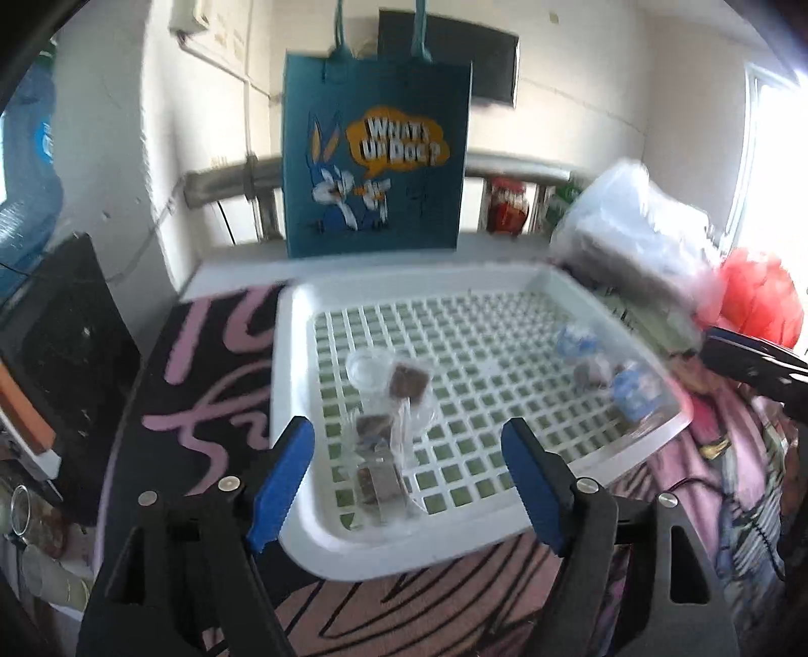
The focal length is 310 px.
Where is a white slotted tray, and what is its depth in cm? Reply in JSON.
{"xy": [486, 325], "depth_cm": 28.7}
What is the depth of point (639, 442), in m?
0.154
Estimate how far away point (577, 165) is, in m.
1.553
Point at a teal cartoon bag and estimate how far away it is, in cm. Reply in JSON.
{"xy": [374, 133], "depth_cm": 34.7}
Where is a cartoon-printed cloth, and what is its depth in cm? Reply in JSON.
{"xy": [197, 420], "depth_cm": 19.1}
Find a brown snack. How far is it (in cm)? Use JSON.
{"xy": [408, 382], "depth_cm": 18.4}
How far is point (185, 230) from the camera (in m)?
0.371
